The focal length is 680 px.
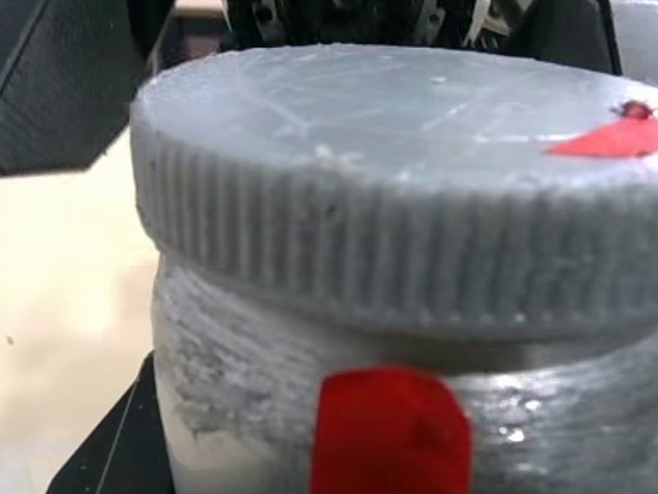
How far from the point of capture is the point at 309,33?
138 mm

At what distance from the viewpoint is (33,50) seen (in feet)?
0.28

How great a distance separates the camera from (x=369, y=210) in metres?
0.05

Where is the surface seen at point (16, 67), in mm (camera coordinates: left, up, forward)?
(37, 21, 81)

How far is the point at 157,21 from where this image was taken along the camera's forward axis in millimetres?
124

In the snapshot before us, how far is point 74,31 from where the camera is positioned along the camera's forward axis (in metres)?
0.09

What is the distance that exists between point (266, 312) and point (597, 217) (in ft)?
0.09

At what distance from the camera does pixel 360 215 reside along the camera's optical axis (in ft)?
0.17

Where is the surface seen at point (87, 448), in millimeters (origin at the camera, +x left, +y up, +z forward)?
(24, -20, 66)

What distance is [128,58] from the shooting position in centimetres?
11.4

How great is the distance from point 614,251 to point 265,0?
0.10 meters

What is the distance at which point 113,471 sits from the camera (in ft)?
0.21

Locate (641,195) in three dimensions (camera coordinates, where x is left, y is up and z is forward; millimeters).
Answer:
(-24, 4, 52)

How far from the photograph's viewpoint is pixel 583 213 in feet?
0.17
